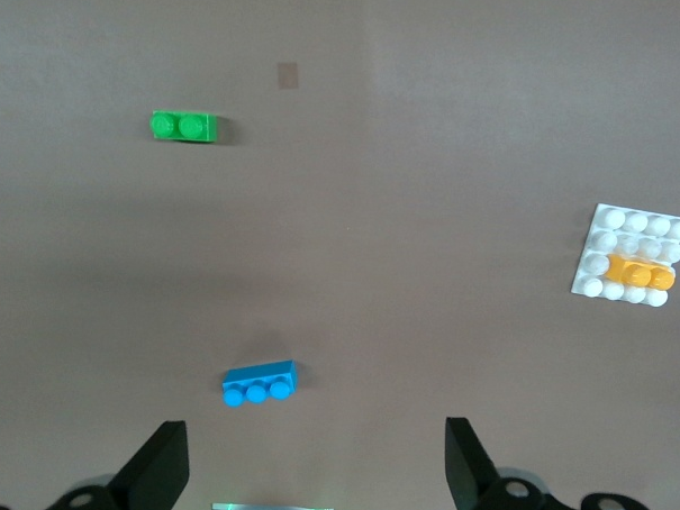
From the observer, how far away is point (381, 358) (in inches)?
24.63

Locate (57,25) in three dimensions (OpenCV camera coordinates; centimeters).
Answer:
(-32.6, -26.6, 51.0)

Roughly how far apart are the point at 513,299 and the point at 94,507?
588mm

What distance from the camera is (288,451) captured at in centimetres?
66.4

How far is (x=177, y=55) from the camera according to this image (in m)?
0.519

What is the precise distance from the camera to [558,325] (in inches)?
24.30

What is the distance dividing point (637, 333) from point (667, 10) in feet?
1.382

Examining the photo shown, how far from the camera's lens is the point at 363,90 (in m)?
0.532

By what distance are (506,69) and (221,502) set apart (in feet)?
2.469

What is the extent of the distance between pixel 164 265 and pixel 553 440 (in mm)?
638

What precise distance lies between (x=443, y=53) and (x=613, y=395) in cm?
55.7

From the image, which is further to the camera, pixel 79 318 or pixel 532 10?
pixel 79 318

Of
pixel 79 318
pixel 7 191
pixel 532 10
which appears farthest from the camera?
pixel 79 318

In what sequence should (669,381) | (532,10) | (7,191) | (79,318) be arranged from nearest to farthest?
(532,10) → (7,191) → (79,318) → (669,381)

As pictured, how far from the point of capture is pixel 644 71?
0.531m

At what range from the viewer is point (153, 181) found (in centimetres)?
55.6

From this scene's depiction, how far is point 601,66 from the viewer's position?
1.735 ft

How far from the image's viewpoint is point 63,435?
25.53 inches

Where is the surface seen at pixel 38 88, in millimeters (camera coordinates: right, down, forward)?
(-361, -200, 526)

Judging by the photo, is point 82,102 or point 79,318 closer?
point 82,102

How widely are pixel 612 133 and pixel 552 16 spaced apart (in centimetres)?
16.4

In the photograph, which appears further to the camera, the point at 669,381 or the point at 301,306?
the point at 669,381

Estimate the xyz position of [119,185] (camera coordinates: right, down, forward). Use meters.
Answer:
(-0.280, -0.088, 0.557)
